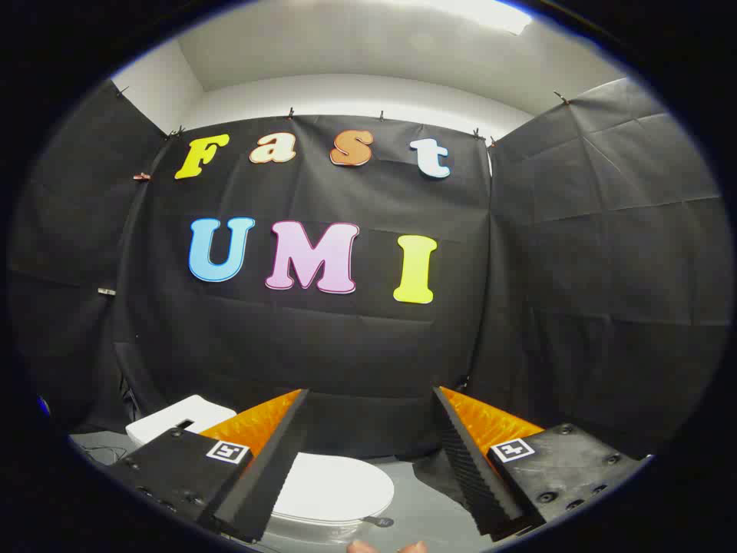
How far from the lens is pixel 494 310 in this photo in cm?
95.4

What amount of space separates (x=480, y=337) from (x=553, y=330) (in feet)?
1.301

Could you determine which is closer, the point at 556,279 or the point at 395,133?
the point at 556,279

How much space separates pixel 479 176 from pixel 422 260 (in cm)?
60.2

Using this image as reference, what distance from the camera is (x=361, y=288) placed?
1.014 meters

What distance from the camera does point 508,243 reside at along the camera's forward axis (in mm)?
920

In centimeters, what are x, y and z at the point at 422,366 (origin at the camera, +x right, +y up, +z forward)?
(23.5, -45.2, 99.8)

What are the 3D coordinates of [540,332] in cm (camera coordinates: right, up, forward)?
(60.9, -22.8, 70.1)

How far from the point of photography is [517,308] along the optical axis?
2.745ft

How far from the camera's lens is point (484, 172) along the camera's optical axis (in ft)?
3.449

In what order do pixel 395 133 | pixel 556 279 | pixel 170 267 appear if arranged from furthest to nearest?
pixel 395 133, pixel 170 267, pixel 556 279

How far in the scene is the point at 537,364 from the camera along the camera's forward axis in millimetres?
679

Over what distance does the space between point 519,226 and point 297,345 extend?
1090 millimetres

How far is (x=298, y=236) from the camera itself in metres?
1.022

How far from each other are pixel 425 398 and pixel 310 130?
5.362 ft

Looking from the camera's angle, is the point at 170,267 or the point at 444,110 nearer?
the point at 170,267

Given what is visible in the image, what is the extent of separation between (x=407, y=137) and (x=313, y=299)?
1.018 metres

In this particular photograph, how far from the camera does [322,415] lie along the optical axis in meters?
0.953

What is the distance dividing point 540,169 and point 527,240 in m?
0.358

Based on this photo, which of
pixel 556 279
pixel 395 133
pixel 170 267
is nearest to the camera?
pixel 556 279

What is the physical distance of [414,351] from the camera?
1.000 metres

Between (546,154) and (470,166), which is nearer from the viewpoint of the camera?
(546,154)

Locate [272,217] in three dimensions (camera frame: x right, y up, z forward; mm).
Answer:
(-427, 302, 1019)
